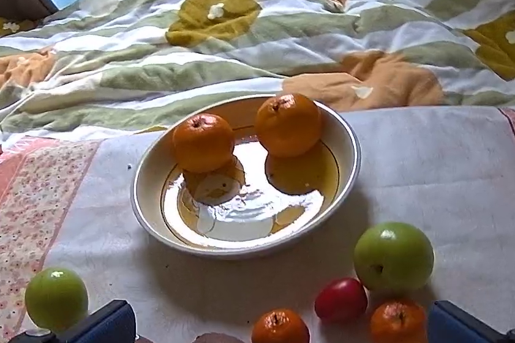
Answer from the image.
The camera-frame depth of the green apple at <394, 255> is 11 in.
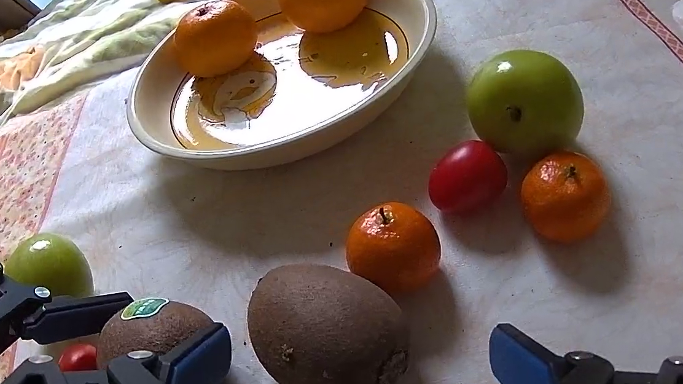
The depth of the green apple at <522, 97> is 7 in.
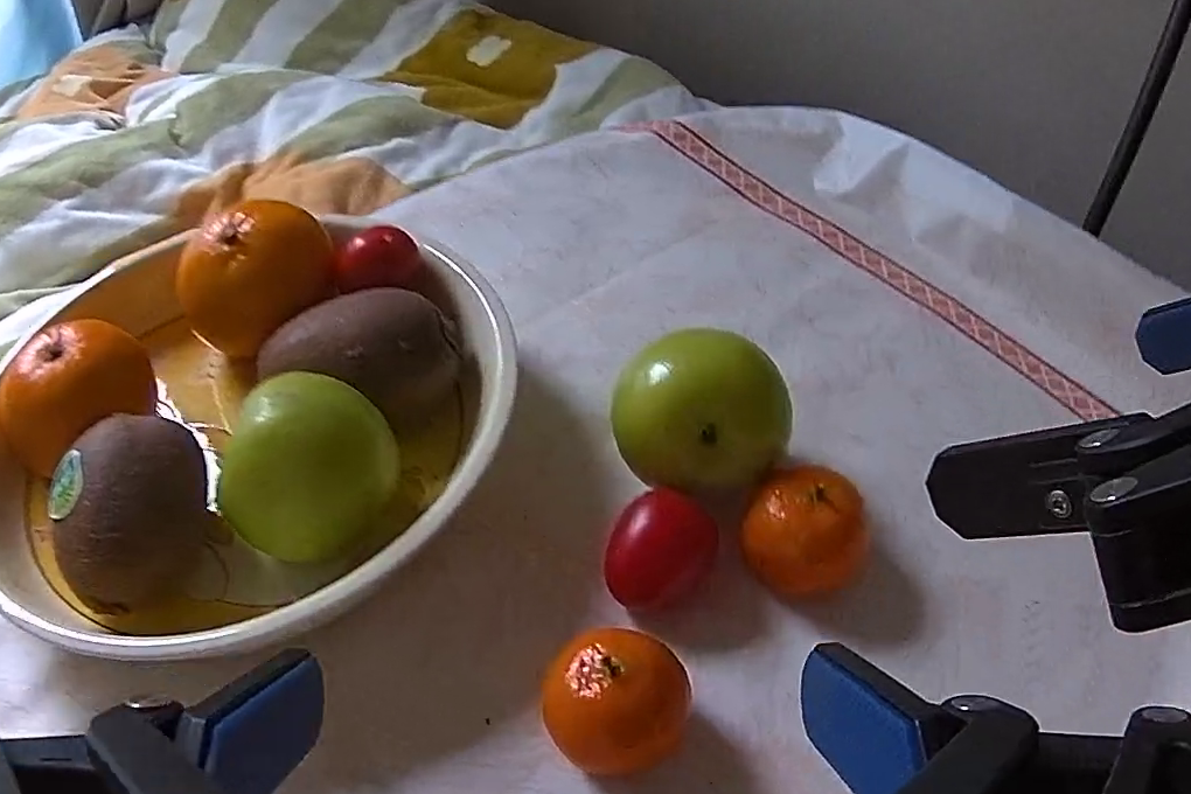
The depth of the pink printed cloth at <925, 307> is 13 in.
